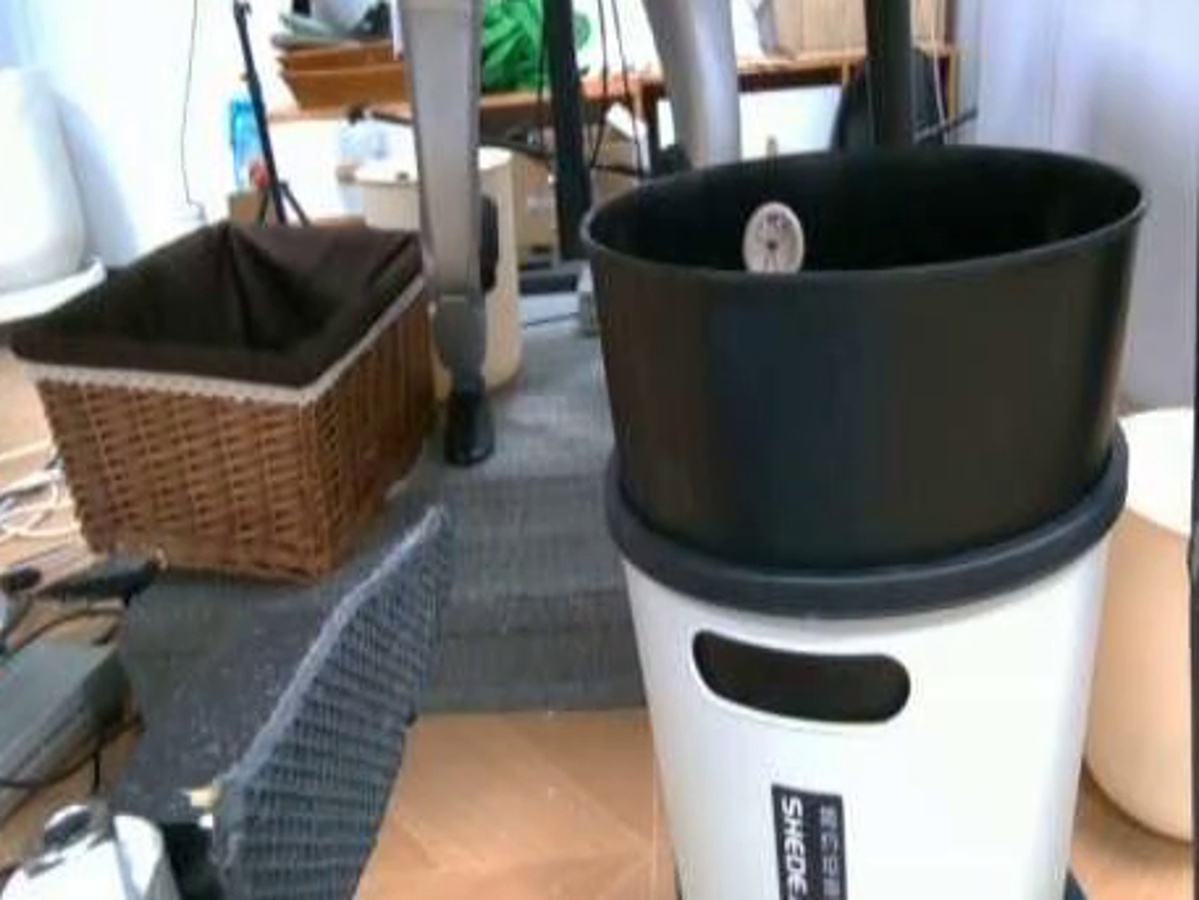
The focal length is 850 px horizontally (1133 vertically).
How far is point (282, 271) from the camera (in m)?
1.251
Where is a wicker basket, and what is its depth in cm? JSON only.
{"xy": [226, 405], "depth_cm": 91.8}
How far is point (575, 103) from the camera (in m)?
1.699
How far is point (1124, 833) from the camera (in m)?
0.797
